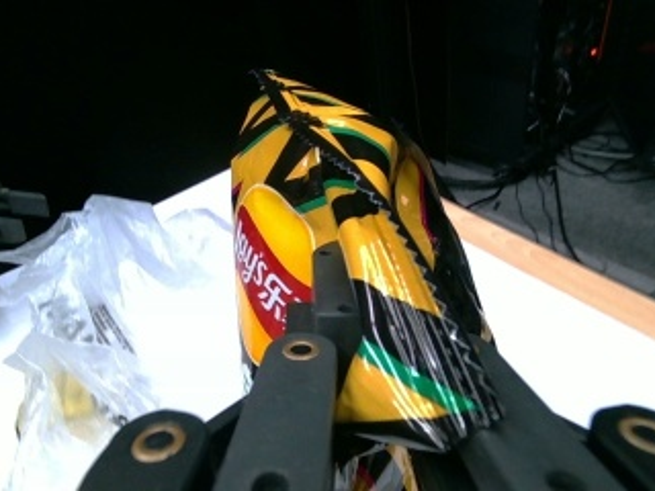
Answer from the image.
I'd like the distance from the camera to the surface at (140, 60). (Unit: millimetres)
Answer:
approximately 1159 mm
I'd like the distance from the camera to the surface at (17, 193). (Unit: millimetres)
Answer:
approximately 456 mm
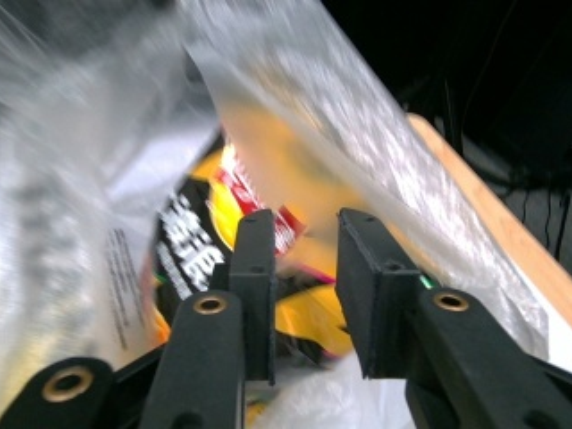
I'd like the distance from the camera to the surface at (395, 59). (Unit: millimetres)
Answer:
approximately 1361 mm
I'd like the distance from the camera to the surface at (560, 235). (Unit: millimetres)
Answer:
approximately 1362 mm
